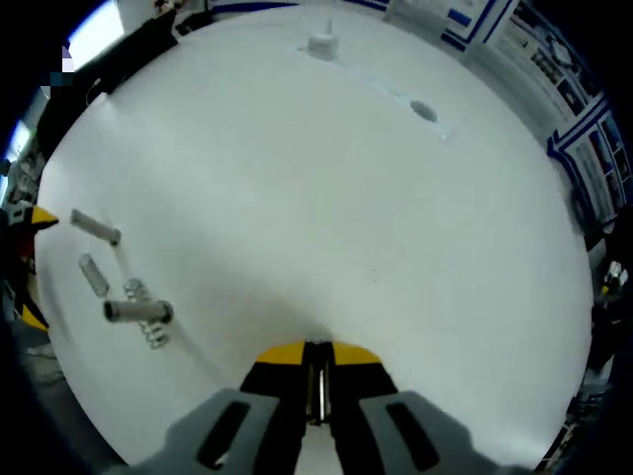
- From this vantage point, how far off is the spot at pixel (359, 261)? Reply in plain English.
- The camera is separated from the spot at pixel (359, 261) by 5.5 inches.
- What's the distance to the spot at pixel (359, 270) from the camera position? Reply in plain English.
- The spot at pixel (359, 270) is at a depth of 5.4 inches.
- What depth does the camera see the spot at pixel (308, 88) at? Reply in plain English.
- The spot at pixel (308, 88) sits 7.3 inches from the camera.
